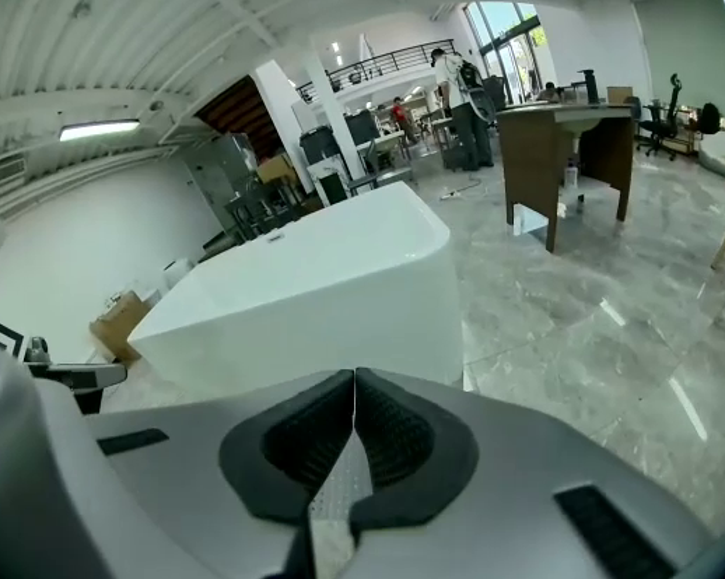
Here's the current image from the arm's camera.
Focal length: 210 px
Range to the surface at (326, 153)?
A) 4.68 m
B) 2.72 m
B)
How far off is the surface at (214, 195) from whoever took this picture?
A) 2.32 m
B) 3.90 m
B)
Which is the far one, the surface at (458, 258) or the surface at (532, 273)?
A) the surface at (532, 273)
B) the surface at (458, 258)
B)
